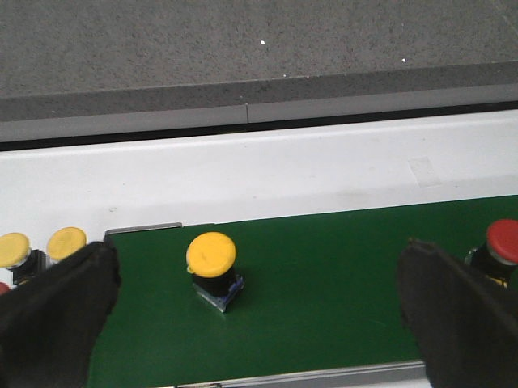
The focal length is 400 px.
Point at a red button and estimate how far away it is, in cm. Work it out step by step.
Location: (503, 232)
Opposite edges: (502, 220), (502, 257)
Span in the image = 257 - 220 = 37 px
Real span: about 3.0 cm
Distance = focal length * real span / span in the image = 400 * 3.0 / 37 = 32.4 cm
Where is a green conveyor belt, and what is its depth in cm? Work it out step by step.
Location: (317, 306)
Opposite edges: (296, 217), (310, 370)
Span in the image = sqrt((310 - 296)^2 + (370 - 217)^2) = 154 px
Real span: about 14.0 cm
Distance = focal length * real span / span in the image = 400 * 14.0 / 154 = 36.4 cm
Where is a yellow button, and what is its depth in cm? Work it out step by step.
Location: (211, 252)
Opposite edges: (186, 255), (235, 255)
Span in the image = 235 - 186 = 49 px
Real span: about 3.7 cm
Distance = focal length * real span / span in the image = 400 * 3.7 / 49 = 30.2 cm
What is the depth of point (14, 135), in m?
0.556
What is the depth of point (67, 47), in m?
0.550
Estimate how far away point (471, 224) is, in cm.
39.1
